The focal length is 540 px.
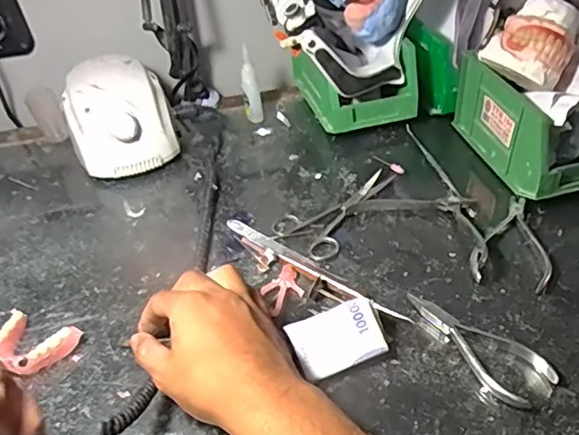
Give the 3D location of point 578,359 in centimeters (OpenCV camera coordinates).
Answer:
(21.4, 10.4, 37.6)

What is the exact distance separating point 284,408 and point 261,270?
0.191 meters

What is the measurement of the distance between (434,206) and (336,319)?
0.186 m

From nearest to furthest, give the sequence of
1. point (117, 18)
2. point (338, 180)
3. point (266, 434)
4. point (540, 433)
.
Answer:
point (266, 434) < point (540, 433) < point (338, 180) < point (117, 18)

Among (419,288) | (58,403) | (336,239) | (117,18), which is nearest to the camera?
(58,403)

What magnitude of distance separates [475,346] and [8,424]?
0.308m

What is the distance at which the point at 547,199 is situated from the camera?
1.696ft

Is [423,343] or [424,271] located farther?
[424,271]

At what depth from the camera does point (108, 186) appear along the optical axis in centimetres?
59.7

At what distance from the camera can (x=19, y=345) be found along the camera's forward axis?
428 mm

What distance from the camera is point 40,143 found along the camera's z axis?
67.3cm

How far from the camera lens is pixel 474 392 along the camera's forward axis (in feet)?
1.186

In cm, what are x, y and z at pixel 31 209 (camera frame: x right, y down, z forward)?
(-26.3, -0.6, 57.7)

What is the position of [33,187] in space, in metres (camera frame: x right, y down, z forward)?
(-0.277, -0.030, 0.615)

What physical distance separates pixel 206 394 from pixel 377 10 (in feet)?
1.413

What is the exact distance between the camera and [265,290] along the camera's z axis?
446 millimetres

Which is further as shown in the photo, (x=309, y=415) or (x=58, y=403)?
(x=58, y=403)

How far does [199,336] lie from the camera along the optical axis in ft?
1.090

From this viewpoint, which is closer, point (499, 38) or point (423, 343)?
point (423, 343)

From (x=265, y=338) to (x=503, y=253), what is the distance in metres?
0.244

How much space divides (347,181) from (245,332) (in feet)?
0.884

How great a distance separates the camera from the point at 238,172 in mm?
596

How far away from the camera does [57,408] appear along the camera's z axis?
383 mm
